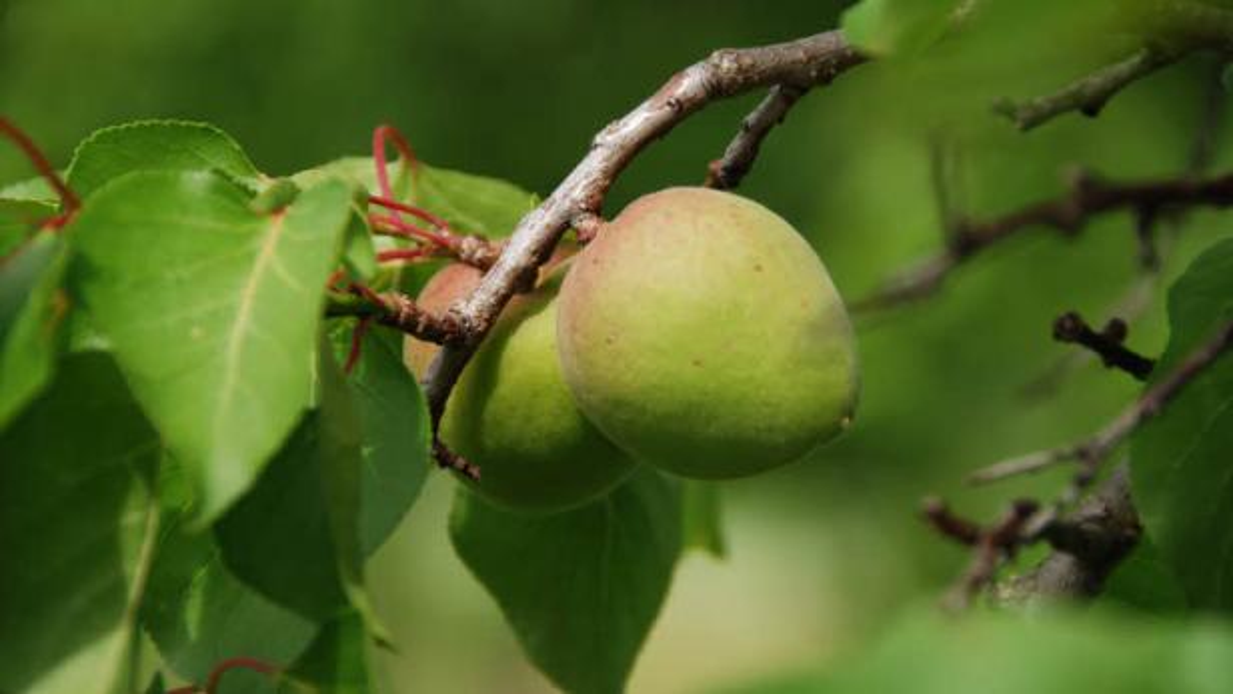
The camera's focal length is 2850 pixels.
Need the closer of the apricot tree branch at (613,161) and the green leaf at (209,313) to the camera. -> green leaf
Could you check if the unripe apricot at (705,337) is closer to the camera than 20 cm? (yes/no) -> no
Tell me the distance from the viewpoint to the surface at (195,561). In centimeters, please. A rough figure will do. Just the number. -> 40
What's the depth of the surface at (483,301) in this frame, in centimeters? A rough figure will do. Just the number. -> 40
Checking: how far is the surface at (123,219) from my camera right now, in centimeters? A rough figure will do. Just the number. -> 36
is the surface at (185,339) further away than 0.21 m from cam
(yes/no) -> yes
